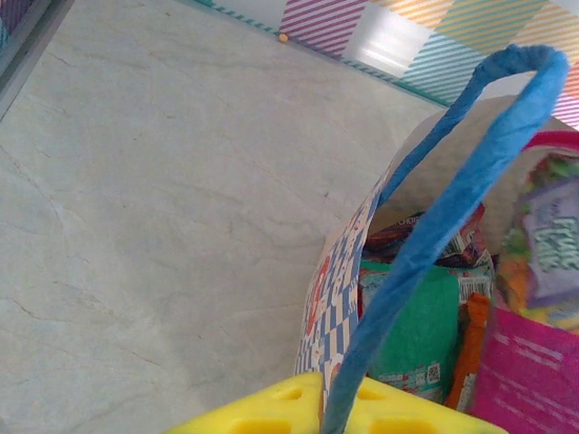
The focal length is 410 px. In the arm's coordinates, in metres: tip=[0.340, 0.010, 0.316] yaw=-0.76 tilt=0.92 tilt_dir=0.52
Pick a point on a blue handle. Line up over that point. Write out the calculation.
Blue handle: at (513, 129)
Spot straight below the gripper: (207, 412)
Gap right in the picture ≈ -0.003 m
Gap up in the picture ≈ 0.023 m
Picture right, in the arm's axes = (cos(yaw), sin(yaw)) = (cos(-0.76), sin(-0.76)) = (0.725, -0.689)
Picture up, in the arm's axes = (-sin(yaw), cos(yaw)) = (0.689, 0.725)
Move = gap right × picture right + gap up × picture up = -0.003 × (0.725, -0.689) + 0.023 × (0.689, 0.725) = (0.014, 0.019) m
New position = tip + move = (0.340, 0.010) + (0.014, 0.019) = (0.354, 0.029) m
Length of the move = √(0.014² + 0.019²) = 0.024 m
Lined up before moving (within 0.02 m)? 0.024 ≥ 0.02, so no
